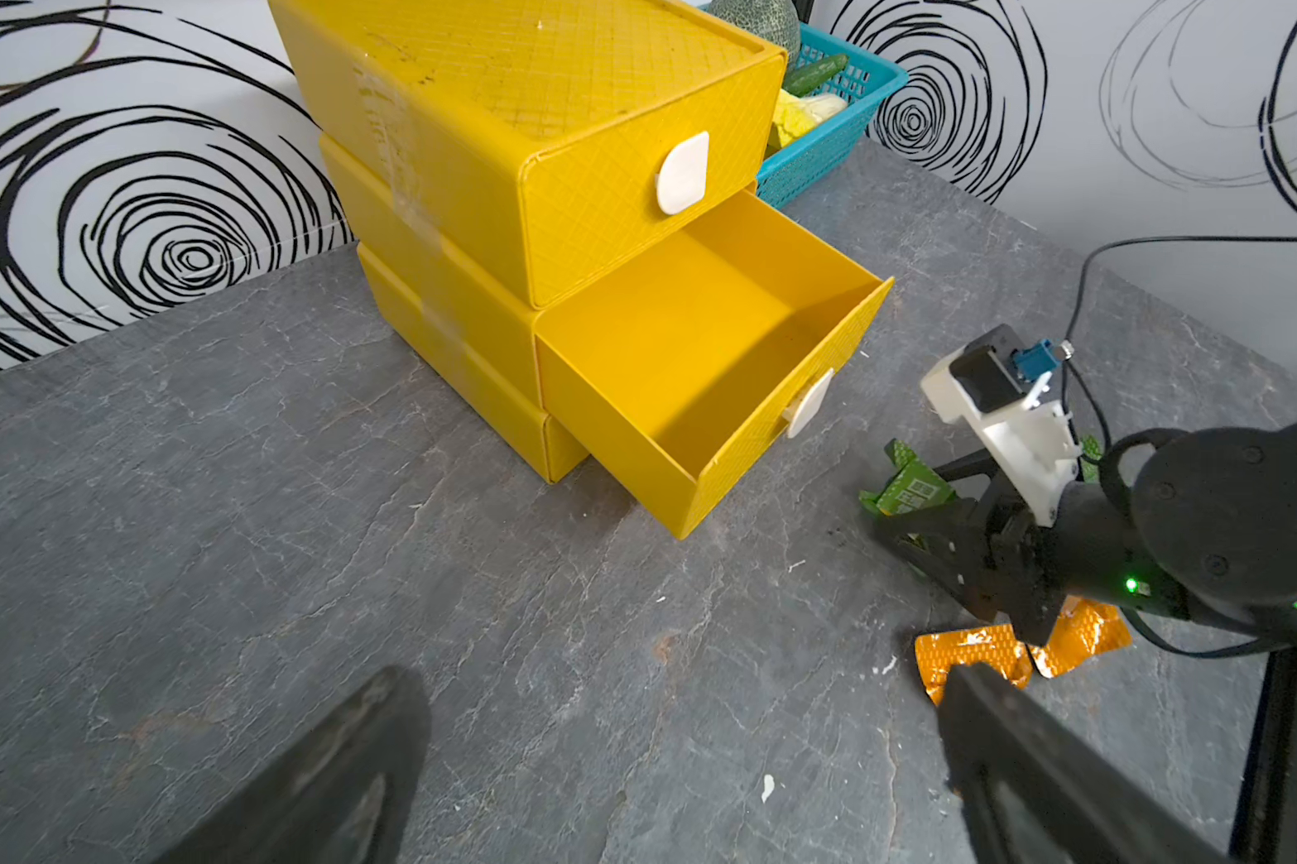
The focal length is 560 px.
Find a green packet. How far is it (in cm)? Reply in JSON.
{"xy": [915, 489], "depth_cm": 36.6}
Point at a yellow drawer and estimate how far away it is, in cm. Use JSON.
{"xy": [683, 352], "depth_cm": 35.5}
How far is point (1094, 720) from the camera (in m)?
0.327
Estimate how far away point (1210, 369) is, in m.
0.539
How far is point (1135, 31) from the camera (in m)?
0.570
